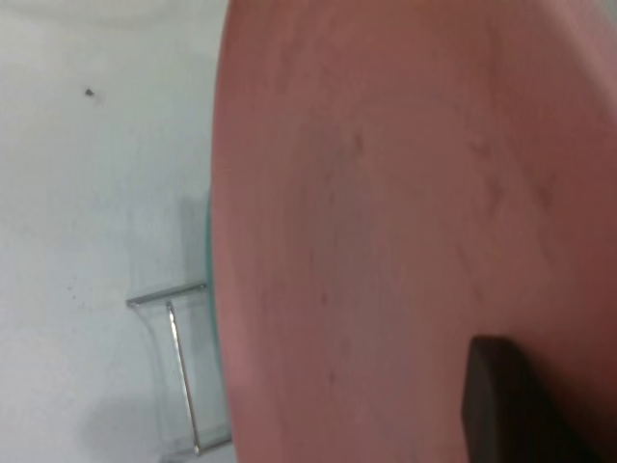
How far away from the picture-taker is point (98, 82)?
33.8 centimetres

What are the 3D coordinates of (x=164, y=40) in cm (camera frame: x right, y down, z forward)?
(-8.5, -11.9, 35.9)

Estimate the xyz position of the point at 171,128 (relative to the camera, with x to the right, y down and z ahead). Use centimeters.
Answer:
(-7.8, -6.4, 34.8)

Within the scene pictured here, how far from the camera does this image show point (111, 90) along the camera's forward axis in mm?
340

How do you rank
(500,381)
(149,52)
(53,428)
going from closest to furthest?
(500,381)
(53,428)
(149,52)

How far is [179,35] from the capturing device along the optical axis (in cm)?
36.3

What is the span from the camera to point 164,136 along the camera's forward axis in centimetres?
34.5

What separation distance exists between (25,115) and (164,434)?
7.35 inches

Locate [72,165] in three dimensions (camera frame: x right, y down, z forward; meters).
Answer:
(-0.126, -0.039, 0.323)

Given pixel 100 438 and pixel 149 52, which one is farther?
pixel 149 52

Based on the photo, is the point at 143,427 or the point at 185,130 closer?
the point at 143,427

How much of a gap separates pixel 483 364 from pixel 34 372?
25.1 cm

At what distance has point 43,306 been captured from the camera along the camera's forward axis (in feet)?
0.993

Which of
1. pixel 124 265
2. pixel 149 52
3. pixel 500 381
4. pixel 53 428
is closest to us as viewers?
pixel 500 381

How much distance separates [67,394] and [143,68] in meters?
0.189

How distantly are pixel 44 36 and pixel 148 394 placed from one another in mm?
208

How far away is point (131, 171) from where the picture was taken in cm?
33.4

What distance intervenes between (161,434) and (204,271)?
0.294 feet

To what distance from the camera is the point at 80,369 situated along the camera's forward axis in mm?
303

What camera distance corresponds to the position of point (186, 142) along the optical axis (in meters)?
0.349

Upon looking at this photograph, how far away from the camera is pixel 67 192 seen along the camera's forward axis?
0.319m

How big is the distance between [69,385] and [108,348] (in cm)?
2.5

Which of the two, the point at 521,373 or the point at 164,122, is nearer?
the point at 521,373
